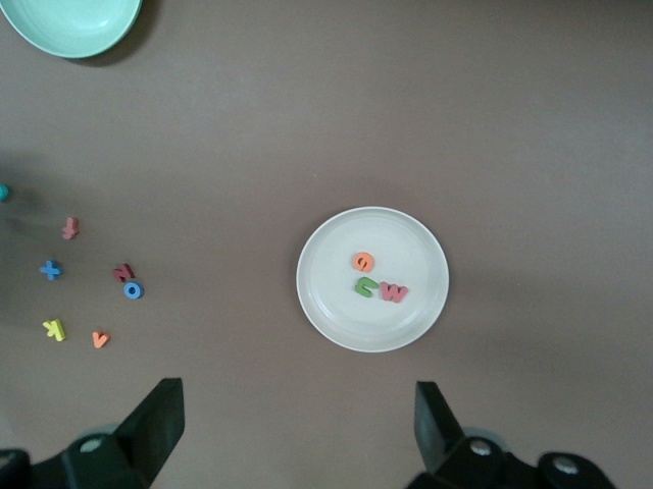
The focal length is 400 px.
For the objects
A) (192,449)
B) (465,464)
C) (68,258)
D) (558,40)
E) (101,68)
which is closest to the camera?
(465,464)

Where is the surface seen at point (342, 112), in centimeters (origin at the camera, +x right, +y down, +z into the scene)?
(1.7, -17.2, 50.6)

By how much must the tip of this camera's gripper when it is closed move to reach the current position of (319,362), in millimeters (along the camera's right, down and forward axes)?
(-3, 110, 412)

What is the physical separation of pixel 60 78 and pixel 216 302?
1.230 feet

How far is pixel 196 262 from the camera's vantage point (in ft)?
1.85

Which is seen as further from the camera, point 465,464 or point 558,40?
point 558,40

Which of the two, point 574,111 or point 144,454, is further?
point 574,111

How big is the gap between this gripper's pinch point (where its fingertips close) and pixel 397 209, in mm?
388

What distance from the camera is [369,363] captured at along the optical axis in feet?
1.86

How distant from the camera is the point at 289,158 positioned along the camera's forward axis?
1.719 ft

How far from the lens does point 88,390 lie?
62.7 cm

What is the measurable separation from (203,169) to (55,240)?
25.8 centimetres

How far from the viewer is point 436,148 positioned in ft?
1.65

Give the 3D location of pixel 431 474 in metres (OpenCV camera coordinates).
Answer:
(0.023, 0.053, 0.090)

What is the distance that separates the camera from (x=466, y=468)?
97 mm

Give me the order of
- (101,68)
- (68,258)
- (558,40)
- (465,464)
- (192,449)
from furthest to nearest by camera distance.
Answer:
(192,449) → (68,258) → (101,68) → (558,40) → (465,464)

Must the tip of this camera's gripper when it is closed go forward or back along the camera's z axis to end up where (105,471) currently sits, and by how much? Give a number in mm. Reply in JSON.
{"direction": "back", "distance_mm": 68}

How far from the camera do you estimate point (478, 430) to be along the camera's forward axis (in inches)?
22.41

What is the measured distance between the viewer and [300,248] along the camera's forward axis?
0.55m

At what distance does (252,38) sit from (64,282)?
0.45 metres

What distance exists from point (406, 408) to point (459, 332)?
13.8 cm

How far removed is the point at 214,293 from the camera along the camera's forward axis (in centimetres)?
57.2

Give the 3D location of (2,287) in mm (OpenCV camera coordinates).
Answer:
(-506, 65, 606)

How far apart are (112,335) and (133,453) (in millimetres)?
568

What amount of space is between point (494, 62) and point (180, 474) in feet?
2.51

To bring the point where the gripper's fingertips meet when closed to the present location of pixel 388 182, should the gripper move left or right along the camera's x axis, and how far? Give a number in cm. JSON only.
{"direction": "right", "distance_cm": 8.8}

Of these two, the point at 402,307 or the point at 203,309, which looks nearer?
the point at 402,307
